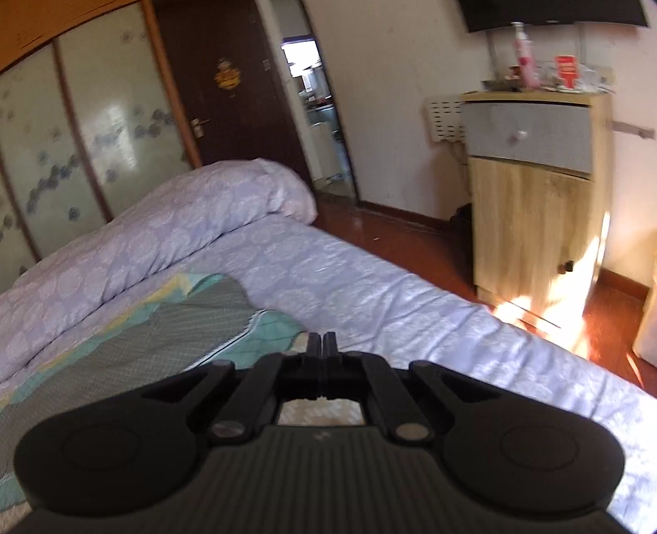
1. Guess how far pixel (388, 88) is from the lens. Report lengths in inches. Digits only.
51.2
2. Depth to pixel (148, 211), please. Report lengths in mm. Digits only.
811
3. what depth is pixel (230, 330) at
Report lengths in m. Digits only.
0.401
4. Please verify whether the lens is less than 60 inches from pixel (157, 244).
Yes
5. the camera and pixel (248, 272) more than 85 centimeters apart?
No
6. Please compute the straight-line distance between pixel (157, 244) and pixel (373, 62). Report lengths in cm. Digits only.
128.5
